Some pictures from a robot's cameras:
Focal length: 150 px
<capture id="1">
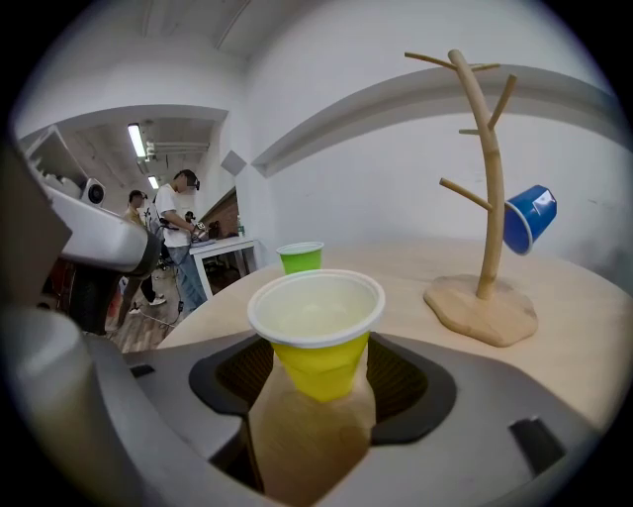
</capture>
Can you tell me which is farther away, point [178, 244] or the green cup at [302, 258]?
Point [178, 244].
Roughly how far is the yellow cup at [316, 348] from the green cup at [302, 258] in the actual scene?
15.4 cm or so.
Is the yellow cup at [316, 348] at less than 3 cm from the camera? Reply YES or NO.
NO.
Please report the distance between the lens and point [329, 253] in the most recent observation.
The depth is 51.2 cm.
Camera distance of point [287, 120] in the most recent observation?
Roughly 84.3 cm.
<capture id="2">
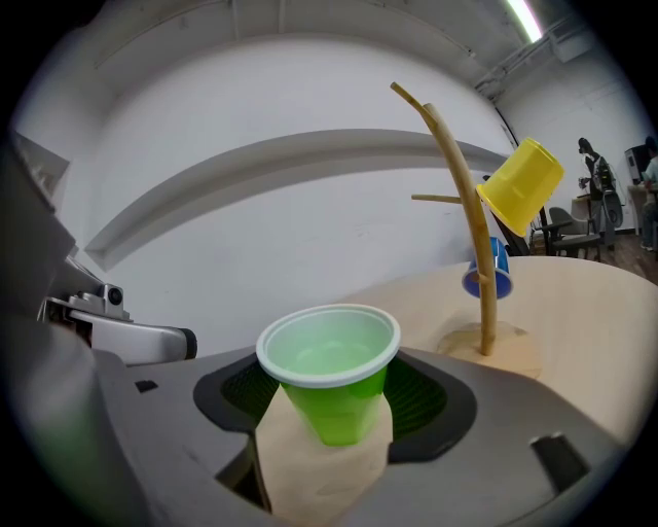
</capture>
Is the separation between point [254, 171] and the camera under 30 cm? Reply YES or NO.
NO.
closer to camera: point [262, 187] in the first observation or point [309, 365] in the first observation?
Point [309, 365] in the first observation is closer.
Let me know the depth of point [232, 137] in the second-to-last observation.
Looks like 109.8 cm.
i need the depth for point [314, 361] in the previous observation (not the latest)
Approximately 6.2 cm.
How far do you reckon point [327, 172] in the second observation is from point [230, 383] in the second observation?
That's roughly 86.2 cm.
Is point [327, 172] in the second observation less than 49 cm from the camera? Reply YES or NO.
NO.
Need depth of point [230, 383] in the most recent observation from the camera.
Depth: 5.6 cm.
